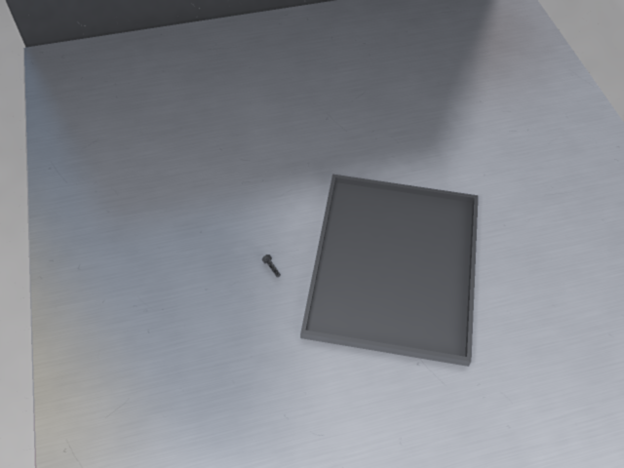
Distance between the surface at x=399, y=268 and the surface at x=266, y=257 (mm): 152
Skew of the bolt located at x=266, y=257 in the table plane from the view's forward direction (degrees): 34
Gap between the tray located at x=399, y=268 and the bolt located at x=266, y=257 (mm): 35
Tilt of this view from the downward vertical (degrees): 34
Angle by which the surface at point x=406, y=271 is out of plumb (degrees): 90
